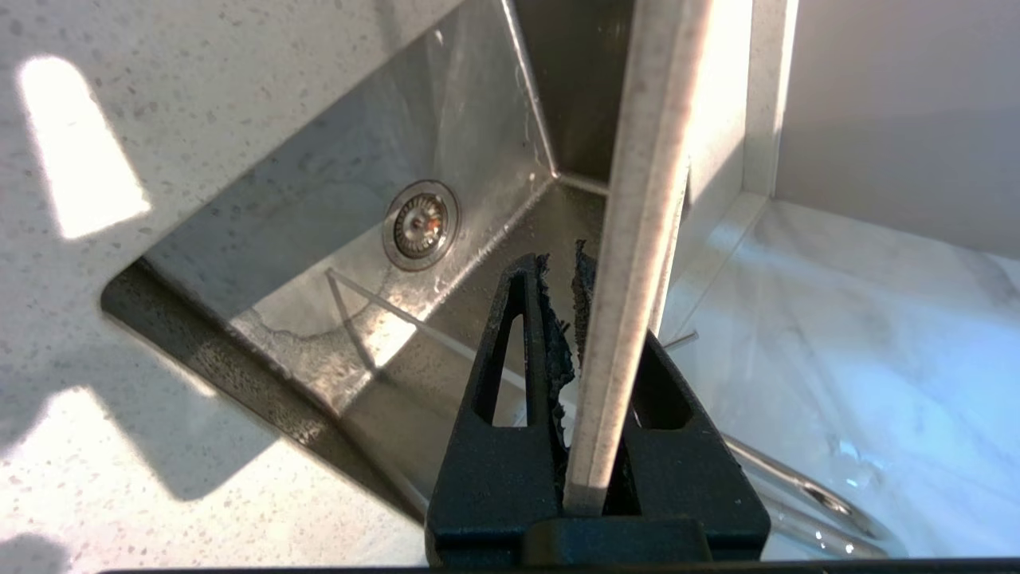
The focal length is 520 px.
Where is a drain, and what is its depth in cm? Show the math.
Pixel: (419, 226)
Opposite edges: (400, 267), (440, 183)
Apparent size = √((440 - 400)² + (267 - 183)²) = 93 px
True size ≈ 11.4 cm
Distance = focal length × true size / apparent size = 520 × 11.4 / 93 = 63.7 cm
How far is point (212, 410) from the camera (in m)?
0.282
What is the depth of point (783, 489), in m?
0.509
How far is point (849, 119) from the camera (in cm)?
64.4
